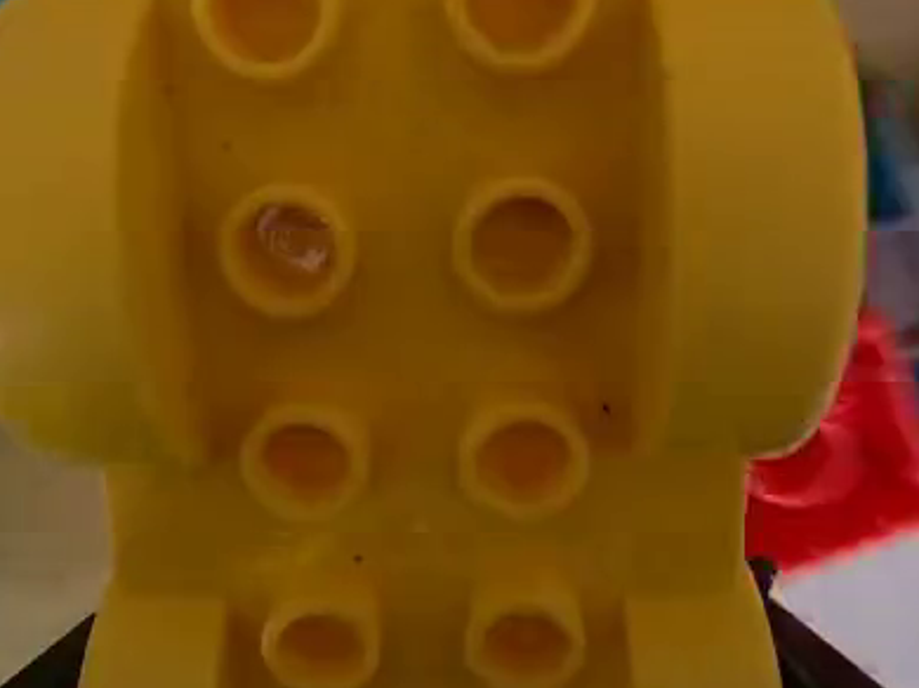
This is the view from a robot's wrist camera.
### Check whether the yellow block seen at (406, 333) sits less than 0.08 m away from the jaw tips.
yep

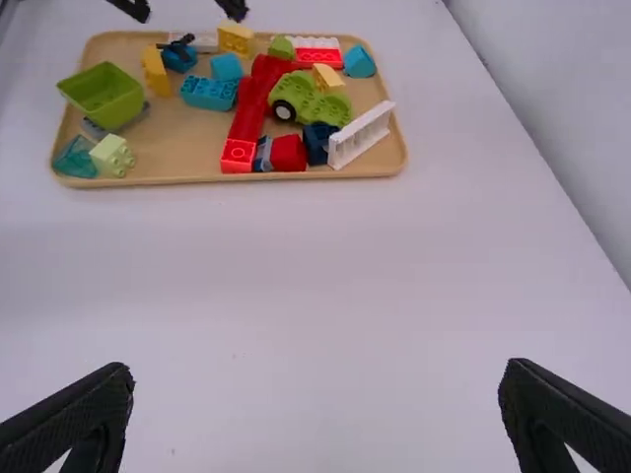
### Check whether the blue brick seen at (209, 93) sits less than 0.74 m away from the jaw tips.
yep

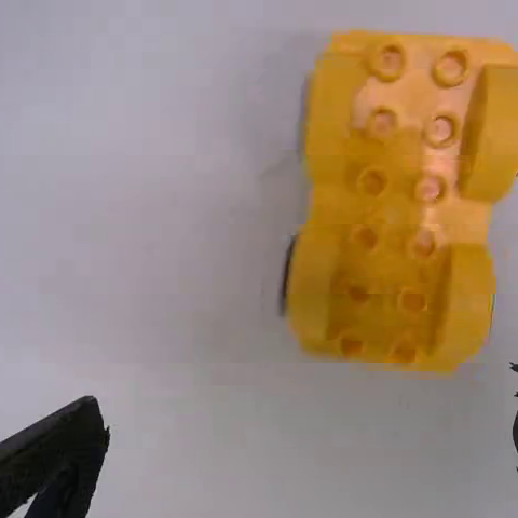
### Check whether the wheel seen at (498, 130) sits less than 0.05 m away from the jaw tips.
nope

